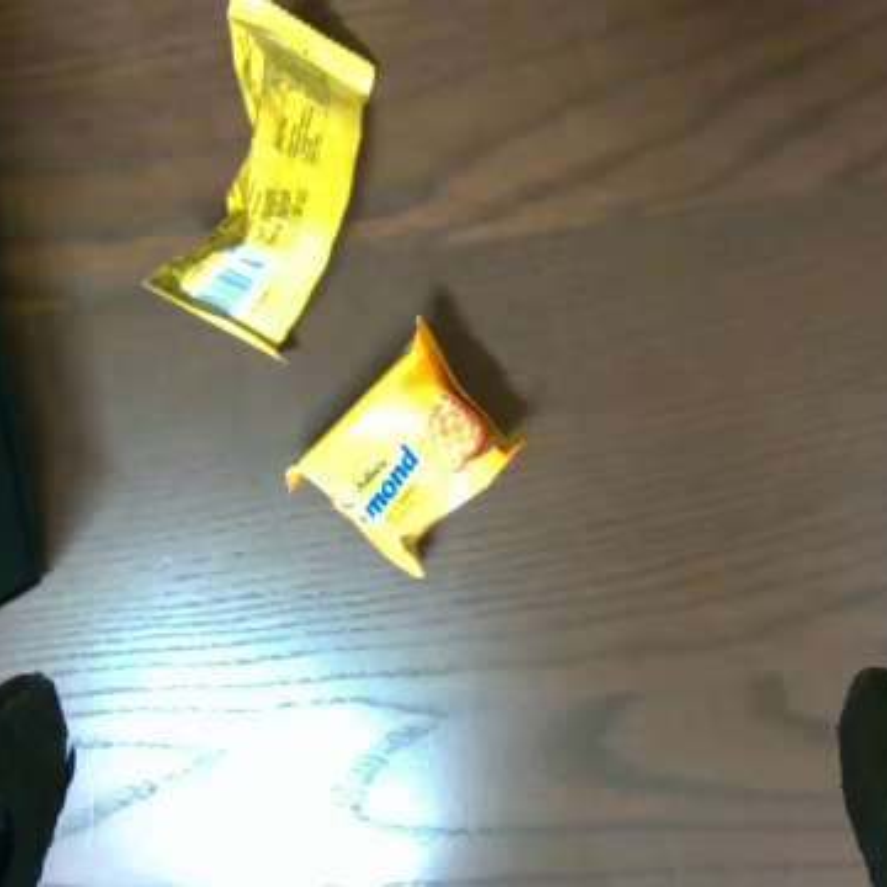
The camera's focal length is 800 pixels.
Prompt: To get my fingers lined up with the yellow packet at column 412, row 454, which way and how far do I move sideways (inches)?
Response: Left: 0.4 inches

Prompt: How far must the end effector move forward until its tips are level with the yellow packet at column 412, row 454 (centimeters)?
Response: ~17.7 centimeters

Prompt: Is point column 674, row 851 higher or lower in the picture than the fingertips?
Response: Lower

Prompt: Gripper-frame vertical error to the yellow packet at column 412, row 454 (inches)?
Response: Down: 1.9 inches

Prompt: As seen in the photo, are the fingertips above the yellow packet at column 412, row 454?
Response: No

